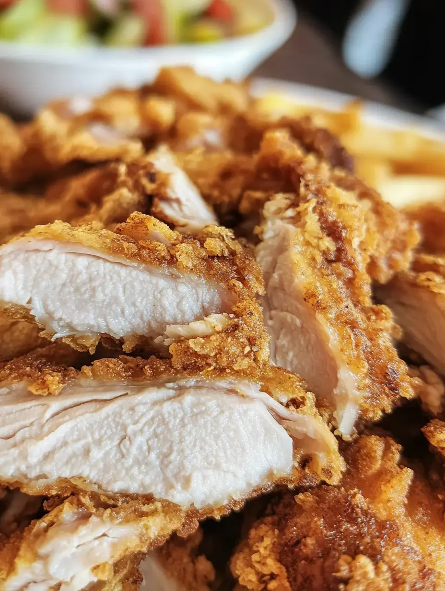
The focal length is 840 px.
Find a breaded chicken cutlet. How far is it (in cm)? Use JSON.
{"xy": [328, 285], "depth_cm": 16.8}
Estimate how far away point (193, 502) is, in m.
0.156
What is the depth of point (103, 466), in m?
0.155
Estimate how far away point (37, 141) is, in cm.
24.2
